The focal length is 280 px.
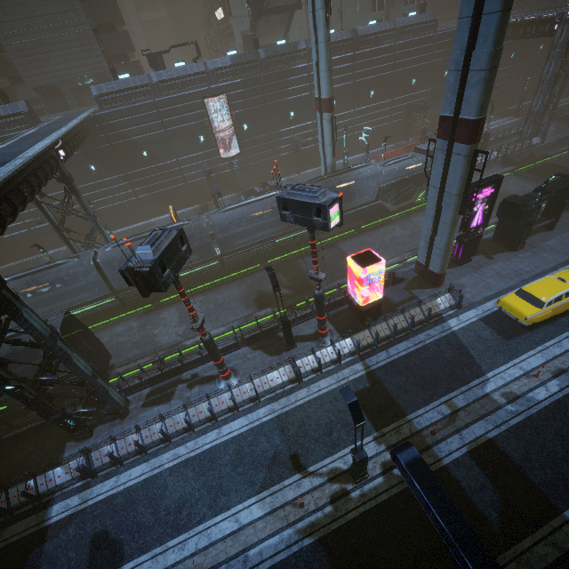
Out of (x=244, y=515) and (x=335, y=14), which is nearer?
(x=244, y=515)

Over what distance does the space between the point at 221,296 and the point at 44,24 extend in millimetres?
37235

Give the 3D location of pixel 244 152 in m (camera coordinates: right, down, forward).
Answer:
(-5.00, -16.68, 35.94)

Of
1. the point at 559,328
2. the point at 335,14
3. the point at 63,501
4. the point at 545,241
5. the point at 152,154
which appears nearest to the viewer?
the point at 63,501

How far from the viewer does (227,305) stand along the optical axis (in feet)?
75.9

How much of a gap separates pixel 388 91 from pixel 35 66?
43189mm

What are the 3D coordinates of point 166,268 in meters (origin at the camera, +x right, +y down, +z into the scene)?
(-4.32, -0.57, 10.42)

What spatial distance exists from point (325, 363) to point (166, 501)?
9.69m

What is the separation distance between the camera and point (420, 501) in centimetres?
768

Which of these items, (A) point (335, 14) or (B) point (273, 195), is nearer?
(B) point (273, 195)

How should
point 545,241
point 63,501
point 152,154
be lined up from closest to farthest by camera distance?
1. point 63,501
2. point 545,241
3. point 152,154

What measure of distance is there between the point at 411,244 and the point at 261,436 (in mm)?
20144

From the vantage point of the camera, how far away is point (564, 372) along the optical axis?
13781mm

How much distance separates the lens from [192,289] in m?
25.1

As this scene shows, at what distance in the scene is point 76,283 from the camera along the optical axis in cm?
2136

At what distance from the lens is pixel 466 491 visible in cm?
1102

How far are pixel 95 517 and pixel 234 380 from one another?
26.6 ft

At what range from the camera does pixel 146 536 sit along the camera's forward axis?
11594 millimetres

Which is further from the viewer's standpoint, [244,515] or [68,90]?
[68,90]

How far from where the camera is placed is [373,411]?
13859 mm

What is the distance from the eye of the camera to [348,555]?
1022 centimetres

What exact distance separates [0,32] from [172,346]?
40297 millimetres

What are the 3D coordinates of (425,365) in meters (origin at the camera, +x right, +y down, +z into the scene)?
(7.53, 4.35, 15.20)
